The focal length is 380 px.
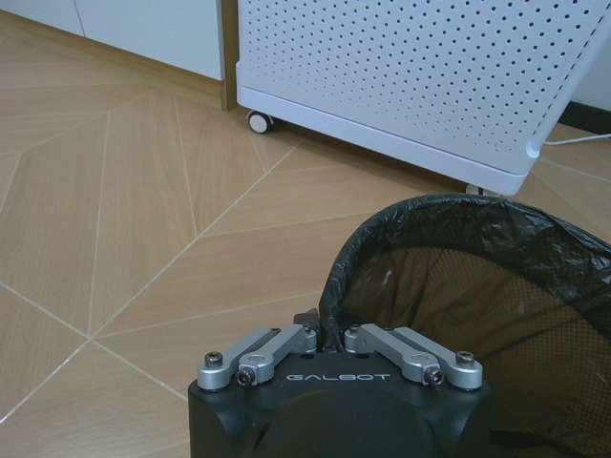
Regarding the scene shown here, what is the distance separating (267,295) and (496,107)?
0.436m

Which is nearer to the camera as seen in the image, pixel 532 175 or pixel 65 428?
pixel 65 428

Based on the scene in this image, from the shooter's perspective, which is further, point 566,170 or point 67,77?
point 67,77

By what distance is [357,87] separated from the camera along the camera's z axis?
639 mm

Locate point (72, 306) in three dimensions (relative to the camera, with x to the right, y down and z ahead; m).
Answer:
(-0.297, 0.092, 0.471)

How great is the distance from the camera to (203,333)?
463 millimetres

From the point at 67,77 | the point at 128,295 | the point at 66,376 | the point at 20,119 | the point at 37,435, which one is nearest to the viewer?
the point at 37,435

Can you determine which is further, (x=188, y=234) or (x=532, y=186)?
(x=532, y=186)

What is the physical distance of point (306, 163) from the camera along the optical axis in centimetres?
74.4

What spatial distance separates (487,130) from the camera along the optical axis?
58.2 centimetres

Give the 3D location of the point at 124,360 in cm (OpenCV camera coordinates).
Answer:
(-21.0, 14.5, 42.9)

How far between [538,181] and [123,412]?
0.840 meters

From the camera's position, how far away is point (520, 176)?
0.608 m

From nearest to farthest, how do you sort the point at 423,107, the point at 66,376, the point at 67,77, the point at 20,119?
1. the point at 66,376
2. the point at 423,107
3. the point at 20,119
4. the point at 67,77

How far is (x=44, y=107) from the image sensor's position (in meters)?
0.802

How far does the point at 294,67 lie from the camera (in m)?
0.670

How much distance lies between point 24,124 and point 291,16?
57.6 cm

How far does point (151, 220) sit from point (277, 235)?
0.200 m

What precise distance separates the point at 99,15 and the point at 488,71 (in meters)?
0.829

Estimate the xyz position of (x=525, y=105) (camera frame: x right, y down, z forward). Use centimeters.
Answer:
(31.4, -18.5, 53.7)

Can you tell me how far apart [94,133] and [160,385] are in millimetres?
568

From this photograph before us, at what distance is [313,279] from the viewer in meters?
0.542

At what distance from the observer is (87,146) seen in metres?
0.715
